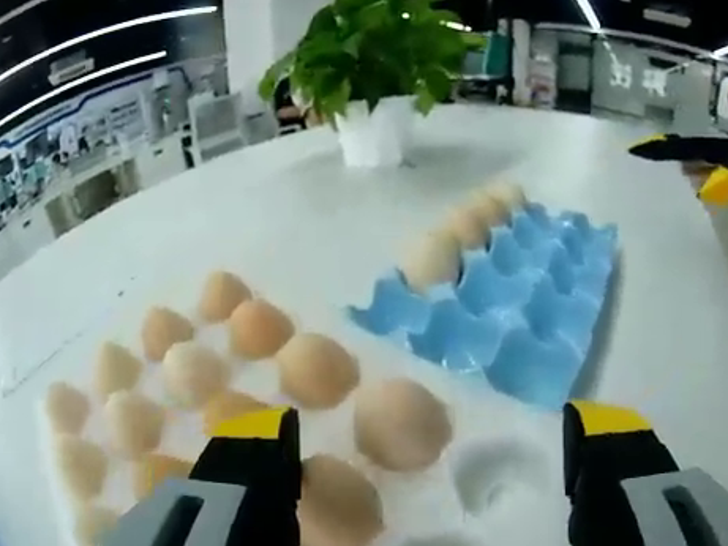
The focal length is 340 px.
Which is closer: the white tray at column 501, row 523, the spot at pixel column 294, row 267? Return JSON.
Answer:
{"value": "white tray at column 501, row 523"}
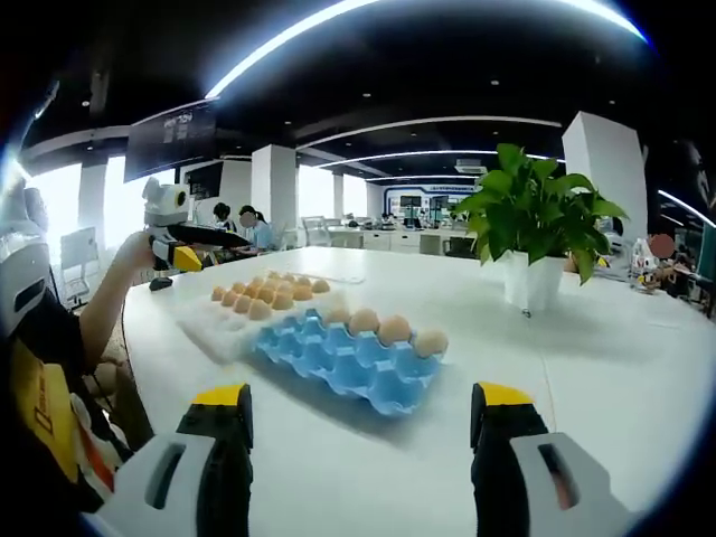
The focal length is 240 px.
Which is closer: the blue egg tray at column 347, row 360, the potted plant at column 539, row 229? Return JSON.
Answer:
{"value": "blue egg tray"}
